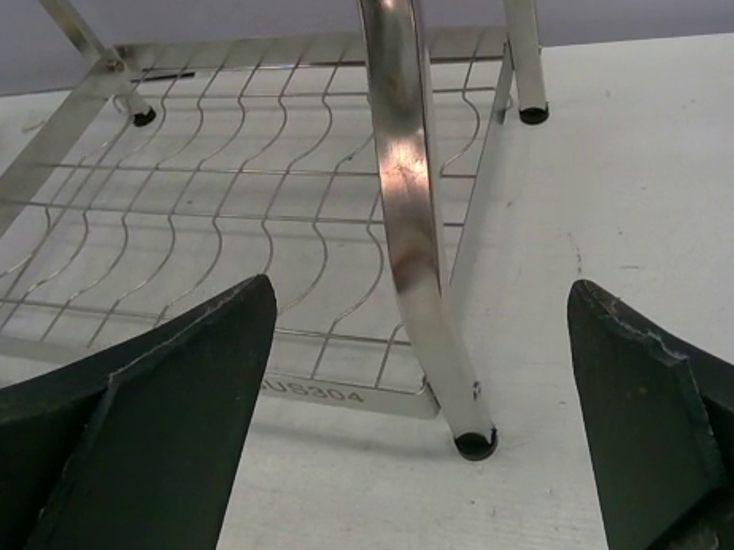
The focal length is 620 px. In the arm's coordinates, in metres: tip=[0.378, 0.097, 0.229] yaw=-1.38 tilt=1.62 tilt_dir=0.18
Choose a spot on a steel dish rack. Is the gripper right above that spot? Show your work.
Steel dish rack: at (305, 161)
Where the gripper would land: (524, 543)
Gap right in the image ≈ -0.155 m
Gap up in the image ≈ 0.296 m
Image right, in the arm's axes = (cos(yaw), sin(yaw)) = (cos(-1.38), sin(-1.38)) = (0.190, -0.982)
Image up, in the arm's axes = (-sin(yaw), cos(yaw)) = (0.982, 0.190)
Move = gap right × image right + gap up × image up = -0.155 × (0.190, -0.982) + 0.296 × (0.982, 0.190) = (0.261, 0.208) m
Target = tip + move = (0.378, 0.097) + (0.261, 0.208) = (0.639, 0.305) m
Length of the move = √(0.261² + 0.208²) = 0.334 m
Lined up (within 0.02 m)? 0.334 ≥ 0.02, so no
